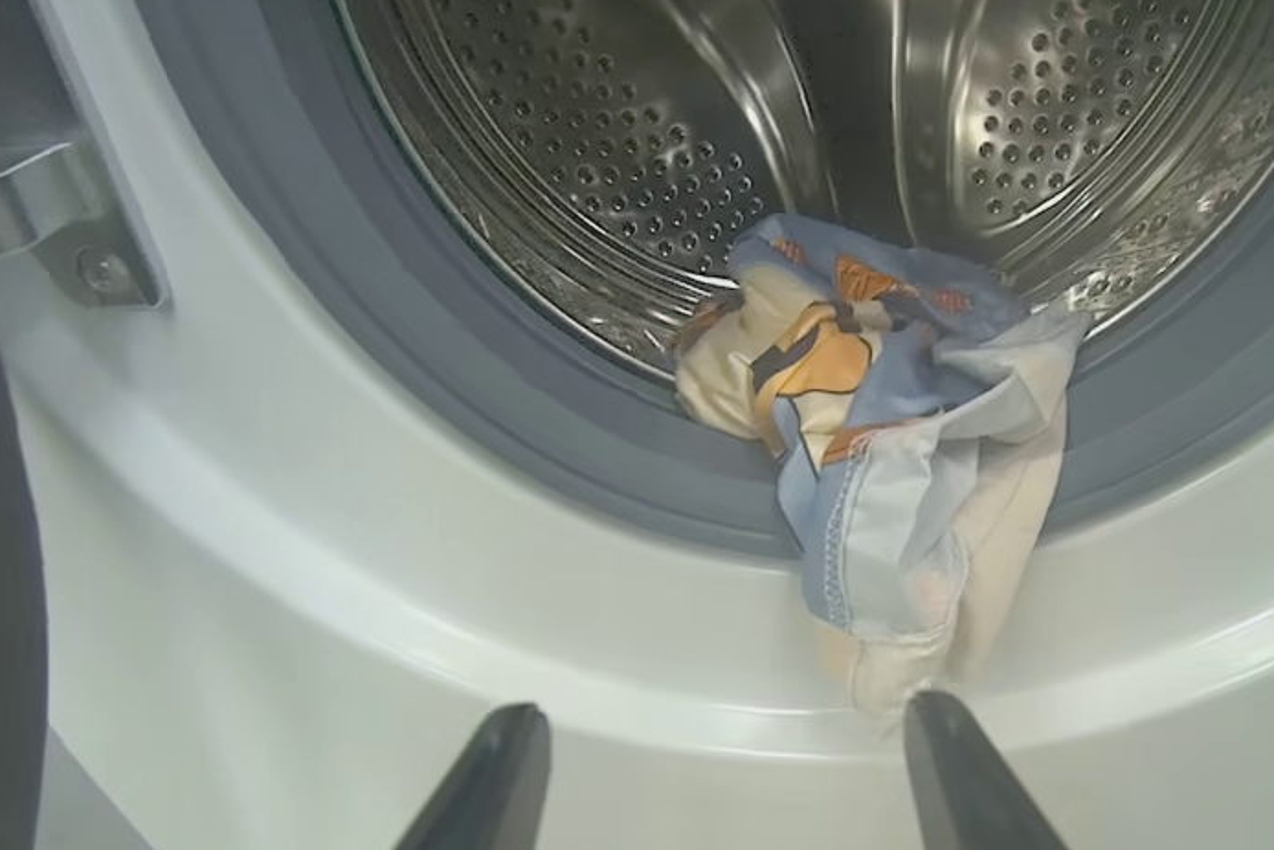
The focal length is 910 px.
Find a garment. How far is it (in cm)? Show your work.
Position in the image: (865, 362)
Edges: (679, 396), (1038, 531)
Apparent span = √((1038 − 679)² + (531 − 396)²) = 384 px
Physical span ≈ 13.1 cm
Distance = focal length × physical span / apparent span = 910 × 13.1 / 384 = 31.0 cm
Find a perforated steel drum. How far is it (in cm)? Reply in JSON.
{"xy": [1019, 90], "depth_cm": 54.7}
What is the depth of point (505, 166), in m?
0.562
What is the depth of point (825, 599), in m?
0.271
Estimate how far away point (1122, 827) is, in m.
0.358
